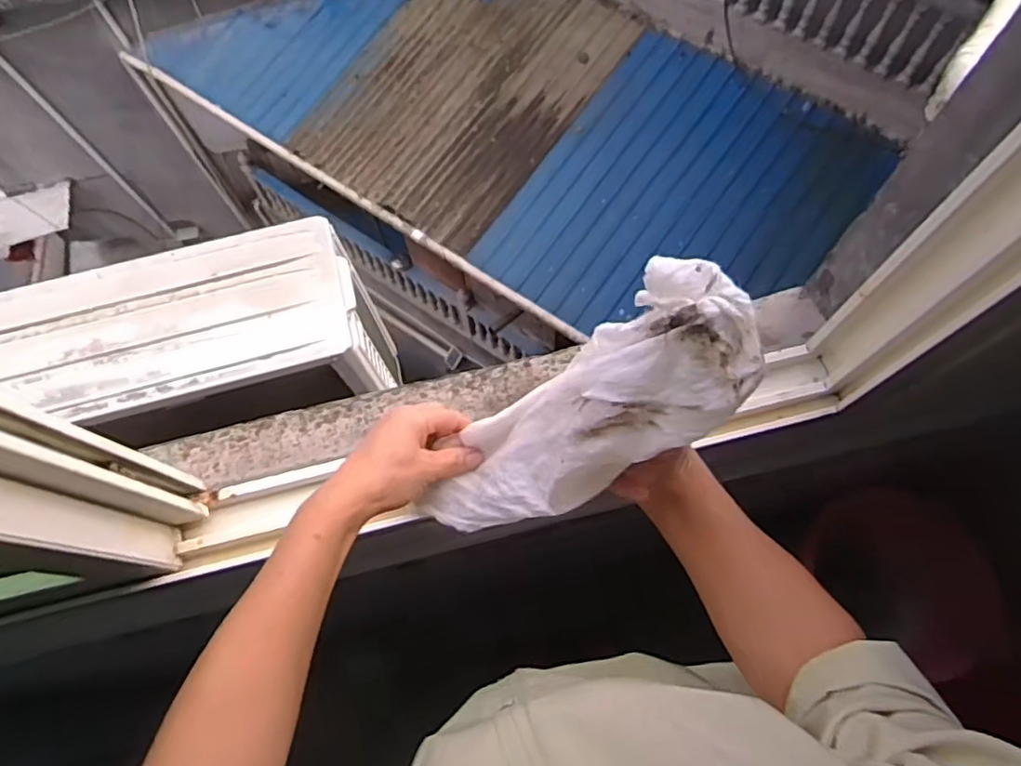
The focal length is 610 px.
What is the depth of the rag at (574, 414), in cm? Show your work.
Endpoints: (458, 530), (731, 278)
Actual size ≈ 23.9 cm
Apparent size = √((731 - 458)² + (530 - 278)²) = 372 px
Distance from the camera = focal length × actual size / apparent size = 610 × 23.9 / 372 = 39.2 cm
